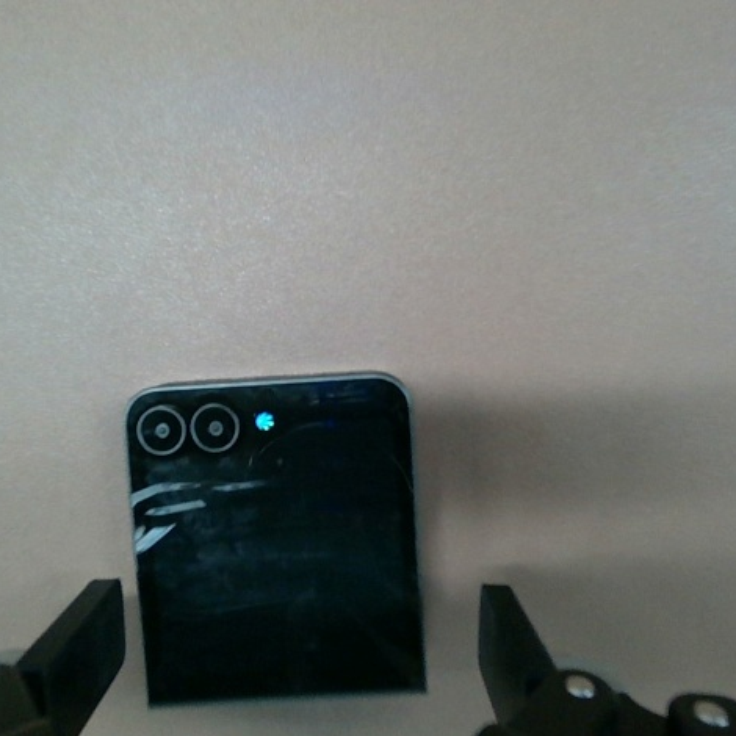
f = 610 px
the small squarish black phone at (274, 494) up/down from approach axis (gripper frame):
up 0.031 metres
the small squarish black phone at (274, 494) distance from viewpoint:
0.156 metres
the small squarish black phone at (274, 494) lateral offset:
left 0.008 metres
